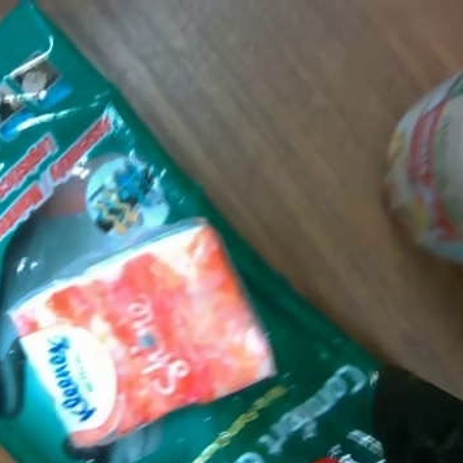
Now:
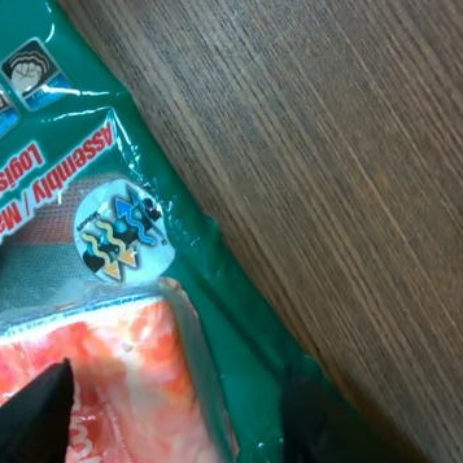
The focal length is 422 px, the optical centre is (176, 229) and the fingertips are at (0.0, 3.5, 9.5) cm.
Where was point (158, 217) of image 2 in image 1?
[154, 182]
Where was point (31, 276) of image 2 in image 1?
[56, 242]
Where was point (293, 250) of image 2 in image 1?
[256, 200]
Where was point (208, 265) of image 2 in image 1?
[195, 215]
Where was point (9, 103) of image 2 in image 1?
[23, 104]
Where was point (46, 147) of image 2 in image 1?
[57, 137]
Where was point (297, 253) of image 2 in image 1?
[259, 202]
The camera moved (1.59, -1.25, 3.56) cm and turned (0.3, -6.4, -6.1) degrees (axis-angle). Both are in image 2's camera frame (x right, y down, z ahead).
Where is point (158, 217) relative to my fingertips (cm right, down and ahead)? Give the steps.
Same point in image 1: (154, 182)
Lens distortion: small
With the camera's turn undone = (154, 182) rotated by (-0.3, 6.4, 6.1) degrees = (206, 185)
Shift in x = 206 − 158 = 48 px
Pixels from centre = 206 − 176 = 30 px
Depth = (focal length × move right − pixels from centre × move ahead) ÷ shift = (422 × 1.59 − 30 × 3.56) ÷ 48 = (670.98 − 106.8) ÷ 48 = 564.18 ÷ 48 = 11.8 cm
Right of the camera = (x − centre x) × depth ÷ focal length = (158 − 176) × 11.8 ÷ 422 = -0.5 cm
Down from the camera = (y − centre y) × depth ÷ focal length = (217 − 229) × 11.8 ÷ 422 = -0.3 cm
Offset = (right, down, depth) − fingertips = (-0.5, -0.3, 11.8) − (0.0, 3.5, 9.5) = (-0.5, -3.8, 2.3) cm
Between the fingers? no
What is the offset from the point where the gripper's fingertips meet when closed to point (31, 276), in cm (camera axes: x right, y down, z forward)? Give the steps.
Same point in image 1: (56, 242)
Lens distortion: small
With the camera's turn undone = (56, 242) rotated by (-0.3, 6.4, 6.1) degrees = (105, 234)
Shift in x = 105 − 31 = 74 px
Pixels from centre = 105 − 176 = -71 px
Depth = (focal length × move right − pixels from centre × move ahead) ÷ shift = (422 × 1.59 − (-71) × 3.56) ÷ 74 = (670.98 − (-252.76)) ÷ 74 = 923.74 ÷ 74 = 12.5 cm
Right of the camera = (x − centre x) × depth ÷ focal length = (31 − 176) × 12.5 ÷ 422 = -4.3 cm
Down from the camera = (y − centre y) × depth ÷ focal length = (276 − 229) × 12.5 ÷ 422 = 1.4 cm
Offset = (right, down, depth) − fingertips = (-4.3, 1.4, 12.5) − (0.0, 3.5, 9.5) = (-4.3, -2.1, 3.0) cm
Between the fingers? no
